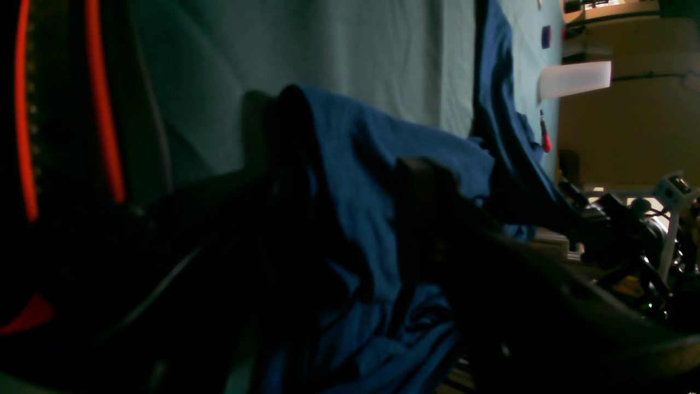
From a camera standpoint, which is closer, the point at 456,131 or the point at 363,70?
the point at 363,70

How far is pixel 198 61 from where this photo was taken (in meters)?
0.099

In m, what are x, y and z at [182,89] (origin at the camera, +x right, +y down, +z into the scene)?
(-0.056, -0.036, 0.096)

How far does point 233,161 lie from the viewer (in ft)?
0.362

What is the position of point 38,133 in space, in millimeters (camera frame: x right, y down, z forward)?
(-78, -16, 71)

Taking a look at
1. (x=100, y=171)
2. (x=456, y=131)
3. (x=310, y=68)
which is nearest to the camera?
(x=100, y=171)

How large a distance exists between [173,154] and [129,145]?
13mm

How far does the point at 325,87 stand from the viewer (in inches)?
5.63

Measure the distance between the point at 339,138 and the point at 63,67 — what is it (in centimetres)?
8.2

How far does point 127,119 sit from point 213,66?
0.034 metres

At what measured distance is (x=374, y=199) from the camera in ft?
0.426

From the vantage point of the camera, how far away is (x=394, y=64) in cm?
18.7

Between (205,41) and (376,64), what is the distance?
100 millimetres

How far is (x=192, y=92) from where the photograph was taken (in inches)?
3.86

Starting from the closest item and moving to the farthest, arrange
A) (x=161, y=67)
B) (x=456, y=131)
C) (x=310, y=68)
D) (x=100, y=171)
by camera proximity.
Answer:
(x=100, y=171) → (x=161, y=67) → (x=310, y=68) → (x=456, y=131)

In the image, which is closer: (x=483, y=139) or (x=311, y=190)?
(x=311, y=190)

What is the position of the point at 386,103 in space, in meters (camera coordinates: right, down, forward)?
(0.019, -0.060, 0.183)

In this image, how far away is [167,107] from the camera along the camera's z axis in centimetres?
9.3

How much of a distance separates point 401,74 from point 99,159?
0.172 meters

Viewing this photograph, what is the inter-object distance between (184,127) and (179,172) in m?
0.015

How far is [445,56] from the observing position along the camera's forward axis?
244 mm

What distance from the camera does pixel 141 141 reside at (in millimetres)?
86

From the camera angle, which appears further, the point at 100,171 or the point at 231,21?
the point at 231,21
